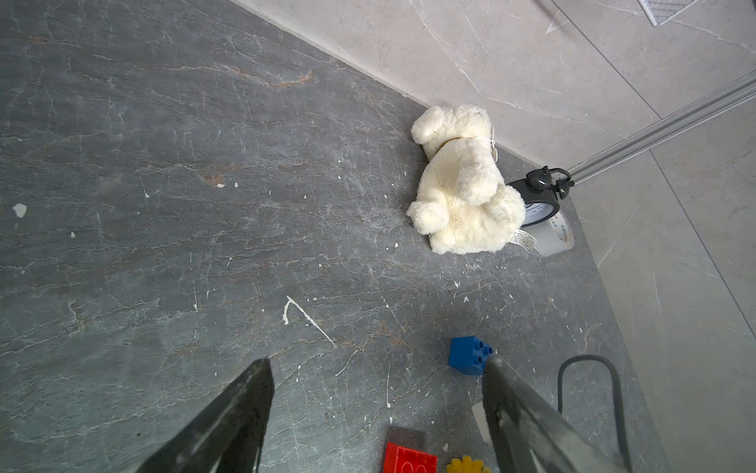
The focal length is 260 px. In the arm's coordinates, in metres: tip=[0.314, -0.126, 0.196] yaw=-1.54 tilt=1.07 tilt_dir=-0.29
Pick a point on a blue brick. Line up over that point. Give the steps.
Blue brick: pixel (471, 352)
Spot straight below the gripper: (272, 381)
Offset right in the image ≈ 0.221 m
Offset up in the image ≈ 0.030 m
Image right, in the arm's axes = (cos(yaw), sin(yaw)) = (cos(-1.54), sin(-1.54)) = (0.031, -1.000)
Image up, in the arm's axes = (-sin(yaw), cos(yaw)) = (1.000, 0.031)
Move = offset right × image right + offset up × image up = 0.221 × (0.031, -1.000) + 0.030 × (1.000, 0.031) = (0.037, -0.220) m
New position = tip + move = (0.314, -0.126) + (0.037, -0.220) = (0.351, -0.346) m
Length of the move = √(0.037² + (-0.220)²) = 0.223 m
Already lined up (within 0.02 m)? 0.223 ≥ 0.02, so no
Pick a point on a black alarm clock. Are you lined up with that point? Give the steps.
Black alarm clock: pixel (541, 192)
Spot straight below the gripper: (272, 381)
Offset right in the image ≈ 0.353 m
Offset up in the image ≈ 0.251 m
Image right, in the arm's axes = (cos(yaw), sin(yaw)) = (cos(-1.54), sin(-1.54)) = (0.031, -1.000)
Image up, in the arm's axes = (-sin(yaw), cos(yaw)) = (1.000, 0.031)
Move = offset right × image right + offset up × image up = 0.353 × (0.031, -1.000) + 0.251 × (1.000, 0.031) = (0.262, -0.345) m
New position = tip + move = (0.314, -0.126) + (0.262, -0.345) = (0.576, -0.471) m
Length of the move = √(0.262² + (-0.345)²) = 0.433 m
Lined up (within 0.02 m)? 0.433 ≥ 0.02, so no
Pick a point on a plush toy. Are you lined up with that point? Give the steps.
Plush toy: pixel (466, 176)
Spot straight below the gripper: (272, 381)
Offset right in the image ≈ 0.157 m
Offset up in the image ≈ 0.195 m
Image right, in the arm's axes = (cos(yaw), sin(yaw)) = (cos(-1.54), sin(-1.54)) = (0.031, -1.000)
Image up, in the arm's axes = (-sin(yaw), cos(yaw)) = (1.000, 0.031)
Move = offset right × image right + offset up × image up = 0.157 × (0.031, -1.000) + 0.195 × (1.000, 0.031) = (0.200, -0.151) m
New position = tip + move = (0.314, -0.126) + (0.200, -0.151) = (0.514, -0.277) m
Length of the move = √(0.200² + (-0.151)²) = 0.251 m
Lined up (within 0.02 m)? 0.251 ≥ 0.02, so no
